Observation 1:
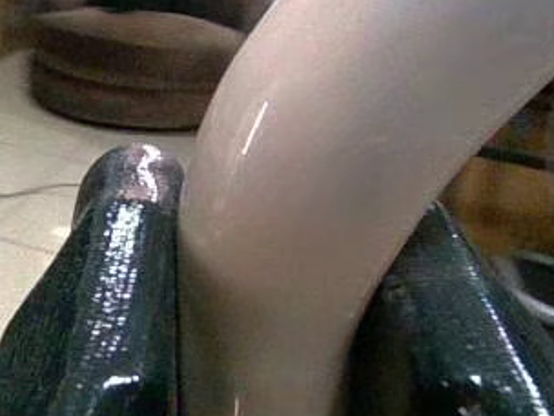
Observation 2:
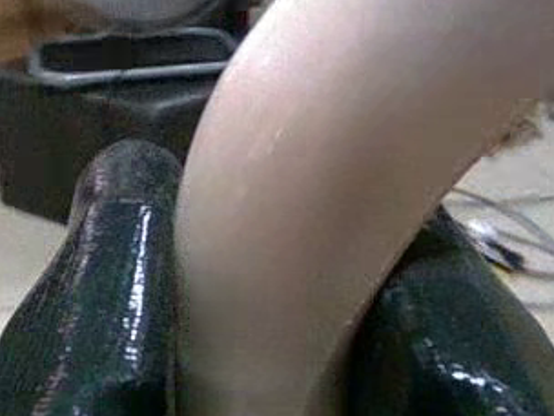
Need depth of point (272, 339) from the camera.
Approx. 69 millimeters.
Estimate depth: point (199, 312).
Approx. 69 millimeters.
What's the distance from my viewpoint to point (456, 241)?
Approx. 73 millimeters.
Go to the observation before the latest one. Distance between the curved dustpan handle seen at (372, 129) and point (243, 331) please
Approx. 23 millimeters.
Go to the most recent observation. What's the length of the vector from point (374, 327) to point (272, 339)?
Approx. 9 millimeters.
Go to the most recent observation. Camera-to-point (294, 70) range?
Approx. 60 millimeters.
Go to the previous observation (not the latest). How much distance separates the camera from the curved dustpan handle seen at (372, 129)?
Approx. 61 millimeters.
